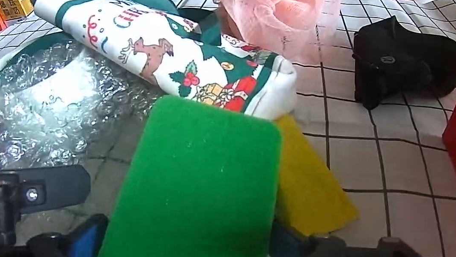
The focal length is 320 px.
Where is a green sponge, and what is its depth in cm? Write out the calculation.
Position in the image: (186, 241)
Edge pixels: (119, 195), (269, 234)
Span in pixels = √((269 - 119)² + (234 - 195)²) = 155 px
Physical span ≈ 6.8 cm
Distance from the camera = focal length · physical span / span in pixels = 320 · 6.8 / 155 = 14.0 cm
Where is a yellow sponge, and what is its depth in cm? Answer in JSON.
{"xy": [312, 202], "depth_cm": 16.6}
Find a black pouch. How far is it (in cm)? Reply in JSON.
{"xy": [395, 58], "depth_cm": 22.1}
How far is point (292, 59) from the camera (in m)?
0.287
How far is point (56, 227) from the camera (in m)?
0.188
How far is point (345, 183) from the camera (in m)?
0.183
